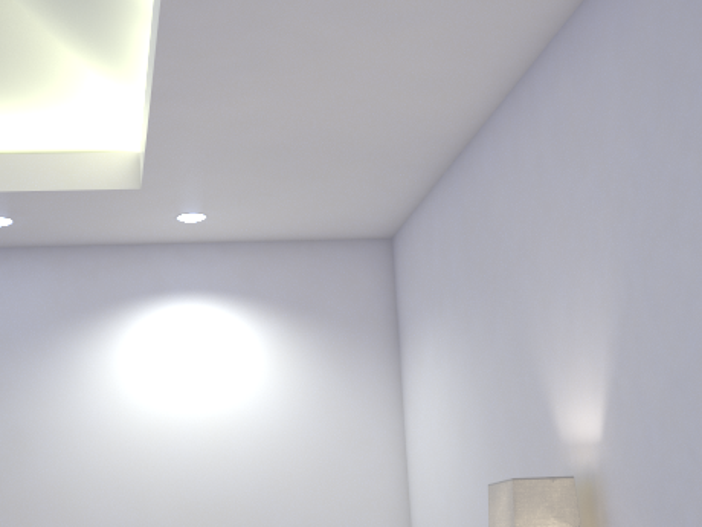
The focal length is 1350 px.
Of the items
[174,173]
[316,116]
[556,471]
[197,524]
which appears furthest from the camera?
[197,524]

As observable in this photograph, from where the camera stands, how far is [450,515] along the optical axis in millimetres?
5380

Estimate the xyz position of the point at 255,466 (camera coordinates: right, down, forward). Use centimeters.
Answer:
(-42, 90, 598)

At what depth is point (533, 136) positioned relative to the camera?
173 inches

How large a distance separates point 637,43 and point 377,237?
9.24 feet

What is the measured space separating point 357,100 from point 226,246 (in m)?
1.78

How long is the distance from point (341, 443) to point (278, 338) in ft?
1.83

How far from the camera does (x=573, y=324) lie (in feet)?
13.3

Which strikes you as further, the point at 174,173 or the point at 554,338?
the point at 174,173

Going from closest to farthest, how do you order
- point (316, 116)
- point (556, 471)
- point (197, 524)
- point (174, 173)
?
point (556, 471), point (316, 116), point (174, 173), point (197, 524)

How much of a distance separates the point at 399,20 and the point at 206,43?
22.1 inches

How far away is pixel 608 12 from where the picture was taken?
3797 millimetres

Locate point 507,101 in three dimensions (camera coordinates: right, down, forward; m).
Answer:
(0.51, -0.53, 4.66)

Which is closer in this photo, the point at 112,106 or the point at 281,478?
the point at 112,106

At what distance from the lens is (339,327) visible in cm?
621

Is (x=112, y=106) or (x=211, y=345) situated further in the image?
(x=211, y=345)

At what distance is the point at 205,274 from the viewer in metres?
6.16

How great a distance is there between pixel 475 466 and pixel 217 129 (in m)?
1.56

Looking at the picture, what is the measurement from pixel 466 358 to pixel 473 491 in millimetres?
502

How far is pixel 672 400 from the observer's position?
11.1 ft

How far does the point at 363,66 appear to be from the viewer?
4.31 m

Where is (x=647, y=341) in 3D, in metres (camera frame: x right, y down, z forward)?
(0.75, 0.20, 3.52)

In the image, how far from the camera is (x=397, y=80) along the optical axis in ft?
14.6
